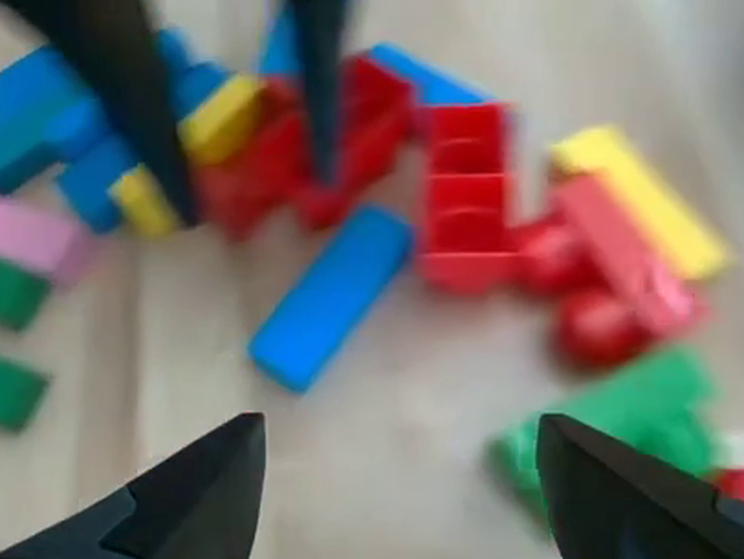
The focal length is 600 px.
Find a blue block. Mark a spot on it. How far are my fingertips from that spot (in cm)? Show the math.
Where the fingertips would meet: at (402, 433), depth ≈ 10.9 cm
Blue block: at (325, 305), depth ≈ 22.2 cm
Ahead = object depth − fingertip depth = 22.2 − 10.9 = 11.3 cm
Right of the fingertips ≈ -1.8 cm
Down from the fingertips ≈ -2.9 cm
Total distance = √(ahead² + right² + down²) = √(11.3² + (-1.8)² + (-2.9)²) = 11.8 cm
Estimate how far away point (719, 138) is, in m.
0.244
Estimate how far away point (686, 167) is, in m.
0.241
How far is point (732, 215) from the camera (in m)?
0.231
